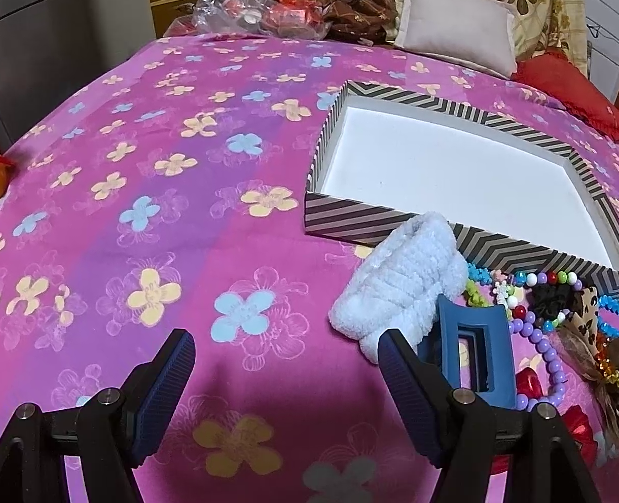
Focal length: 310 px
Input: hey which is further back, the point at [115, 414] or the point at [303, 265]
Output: The point at [303, 265].
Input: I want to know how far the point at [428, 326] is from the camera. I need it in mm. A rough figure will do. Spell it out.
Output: One hundred fifty-three millimetres.
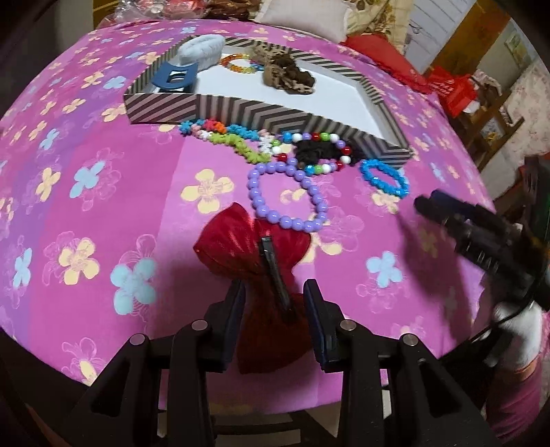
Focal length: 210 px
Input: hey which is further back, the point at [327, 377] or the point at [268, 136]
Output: The point at [268, 136].
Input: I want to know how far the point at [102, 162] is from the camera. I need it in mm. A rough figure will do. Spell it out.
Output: One hundred thirty-nine millimetres.
